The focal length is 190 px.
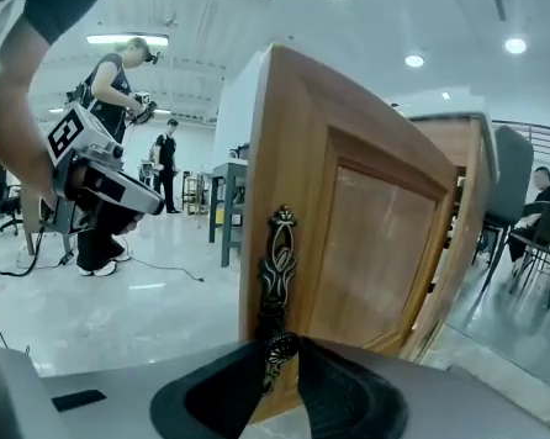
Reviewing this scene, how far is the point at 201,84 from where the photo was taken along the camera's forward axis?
3783mm

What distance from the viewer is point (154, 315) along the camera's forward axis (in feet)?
2.40

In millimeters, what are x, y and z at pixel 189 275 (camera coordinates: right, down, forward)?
(-590, 370, 1172)

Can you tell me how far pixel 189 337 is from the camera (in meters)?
0.65

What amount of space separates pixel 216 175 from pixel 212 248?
69.6 cm

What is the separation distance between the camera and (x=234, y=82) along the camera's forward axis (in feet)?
10.07

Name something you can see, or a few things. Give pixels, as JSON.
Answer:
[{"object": "open door", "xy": [373, 231]}]

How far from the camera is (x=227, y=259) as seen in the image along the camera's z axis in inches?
53.74

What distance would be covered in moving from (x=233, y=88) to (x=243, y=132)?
847 millimetres

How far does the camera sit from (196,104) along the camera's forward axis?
4625mm

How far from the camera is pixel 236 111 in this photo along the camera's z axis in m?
3.27

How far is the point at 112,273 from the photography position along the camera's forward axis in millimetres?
995

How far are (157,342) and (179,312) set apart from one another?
8.35 inches

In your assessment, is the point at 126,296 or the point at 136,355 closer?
the point at 136,355

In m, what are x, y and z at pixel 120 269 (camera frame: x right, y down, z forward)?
(-1.096, 0.316, 1.070)

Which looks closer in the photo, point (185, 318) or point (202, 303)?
point (185, 318)

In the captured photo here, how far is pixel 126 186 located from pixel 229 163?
114.3 cm

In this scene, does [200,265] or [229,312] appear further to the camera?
[200,265]
